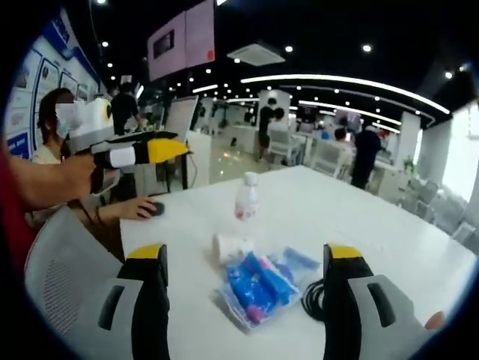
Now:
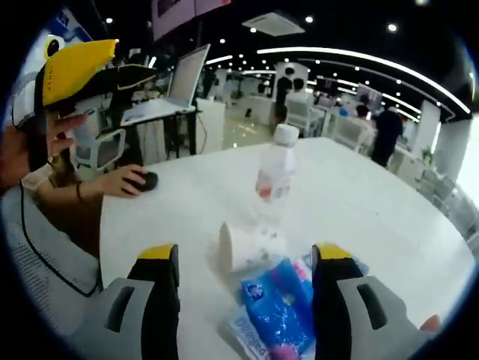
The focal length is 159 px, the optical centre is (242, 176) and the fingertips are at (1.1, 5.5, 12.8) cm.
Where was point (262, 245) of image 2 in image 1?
[238, 246]
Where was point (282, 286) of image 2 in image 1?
[252, 270]
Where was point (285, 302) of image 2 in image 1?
[253, 280]
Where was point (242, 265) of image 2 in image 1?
[227, 259]
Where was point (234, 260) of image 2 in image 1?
[221, 255]
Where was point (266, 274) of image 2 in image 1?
[241, 263]
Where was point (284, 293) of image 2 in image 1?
[253, 274]
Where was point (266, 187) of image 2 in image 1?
[240, 211]
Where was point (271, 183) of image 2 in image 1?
[242, 209]
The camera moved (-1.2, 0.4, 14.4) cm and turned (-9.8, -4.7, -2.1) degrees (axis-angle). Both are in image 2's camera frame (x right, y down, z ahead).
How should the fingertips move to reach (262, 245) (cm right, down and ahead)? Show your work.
In image 1: (238, 246)
Lens distortion: small
Corrected for the turn = (238, 246) rotated by (9.8, 4.7, 2.1) degrees = (249, 216)
Shift in y = 216 - 245 = -29 px
Pixels from centre = 216 - 176 = 40 px
Depth = (focal length * move down - pixels from centre * move ahead) / shift = (159 * 0.4 - 40 * 14.4) / (-29) = (63.6 - 576) / (-29) = -512.4 / (-29) = 17.7 cm
Right of the camera ~ 2.4 cm
Down from the camera ~ 8.3 cm
Offset = (right, down, depth) - fingertips = (2.4, 8.3, 17.7) - (1.1, 5.5, 12.8) = (1.3, 2.8, 4.9) cm
Between the fingers? no
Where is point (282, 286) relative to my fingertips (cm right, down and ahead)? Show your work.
In image 1: (252, 270)
Lens distortion: too large to triangulate
Depth by eye ~ 14.8 cm
Right of the camera ~ 4.6 cm
Down from the camera ~ 12.7 cm
Offset = (right, down, depth) - fingertips = (4.6, 12.7, 14.8) - (1.1, 5.5, 12.8) = (3.5, 7.2, 2.0) cm
Between the fingers? no
